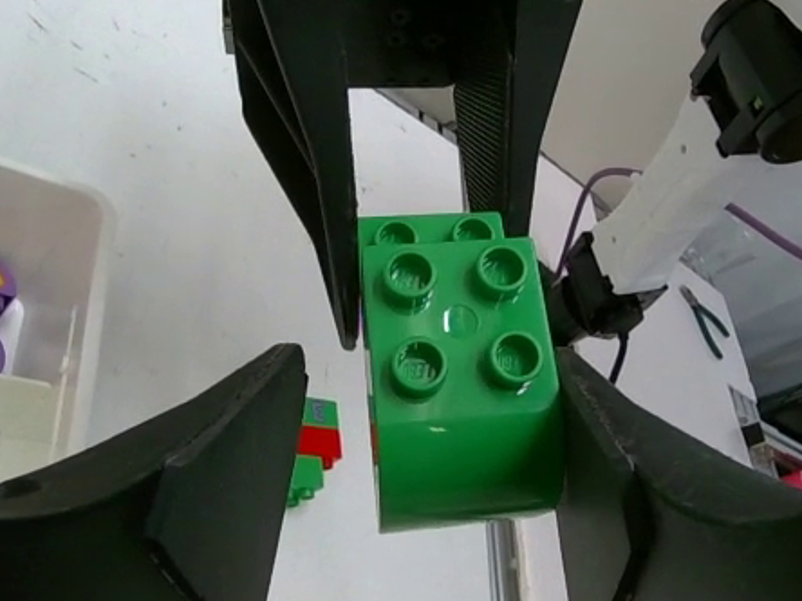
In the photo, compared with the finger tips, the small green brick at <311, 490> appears lower.
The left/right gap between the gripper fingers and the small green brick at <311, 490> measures 76 mm to the left.
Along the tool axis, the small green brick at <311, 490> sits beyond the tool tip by 90 mm.
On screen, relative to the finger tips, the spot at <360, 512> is lower.
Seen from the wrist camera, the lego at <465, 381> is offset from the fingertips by 9 mm to the right.
